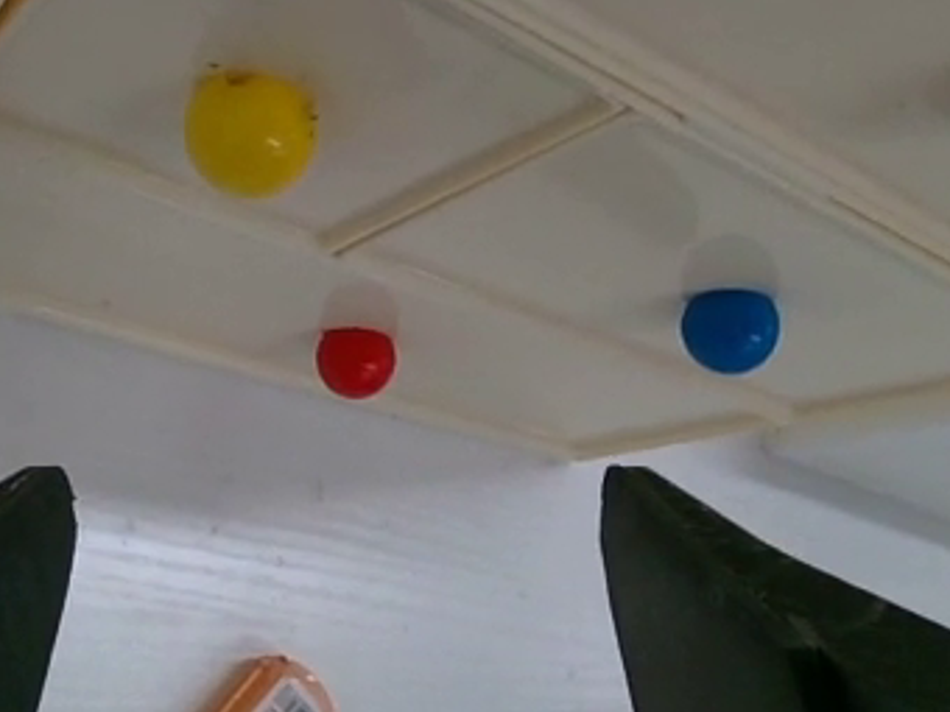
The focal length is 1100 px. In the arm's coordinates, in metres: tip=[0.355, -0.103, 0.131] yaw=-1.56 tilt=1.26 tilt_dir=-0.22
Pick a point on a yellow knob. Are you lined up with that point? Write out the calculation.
Yellow knob: at (247, 129)
Where the gripper would land, going straight down: (24, 574)
Error right in the picture ~ -0.014 m (measured in the arm's xy plane; from this camera angle, the point appears right of the landing spot)
Error up in the picture ~ 0.050 m
Picture right, in the arm's axes = (cos(yaw), sin(yaw)) = (cos(-1.56), sin(-1.56)) = (0.011, -1.000)
Picture up, in the arm's axes = (-sin(yaw), cos(yaw)) = (1.000, 0.011)
Move = error right * picture right + error up * picture up = -0.014 * (0.011, -1.000) + 0.050 * (1.000, 0.011) = (0.050, 0.015) m
Target = tip + move = (0.355, -0.103) + (0.050, 0.015) = (0.405, -0.088) m
Distance to move = sqrt(0.050**2 + 0.015**2) = 0.052 m
Lined up (within 0.02 m)? 0.052 >= 0.02, so no
